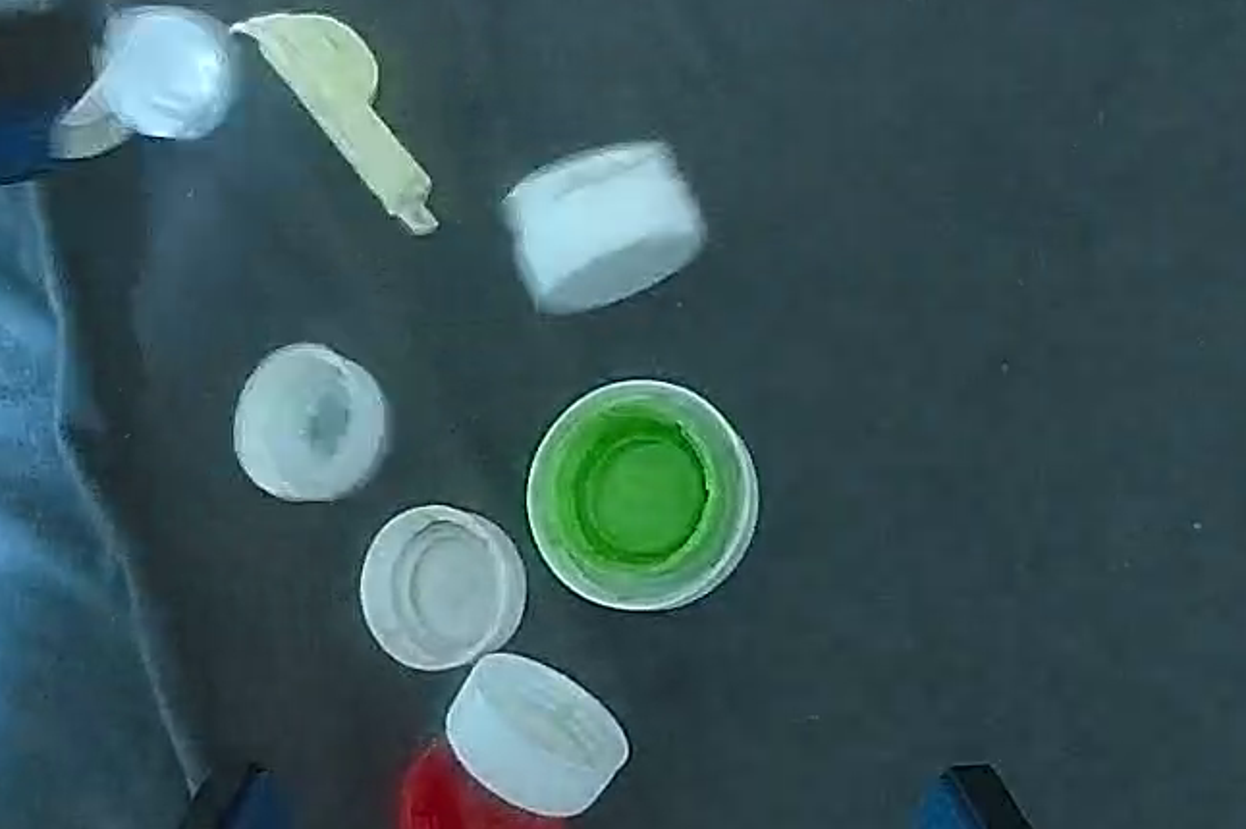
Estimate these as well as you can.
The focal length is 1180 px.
distance camera the white bottle cap at (535, 737)
Give it in cm. Roughly is fine. Answer: Depth: 21 cm.
Is the white bottle cap at (535, 737)'s width under 8 cm? Write 1 for yes and 0 for no. Answer: 1
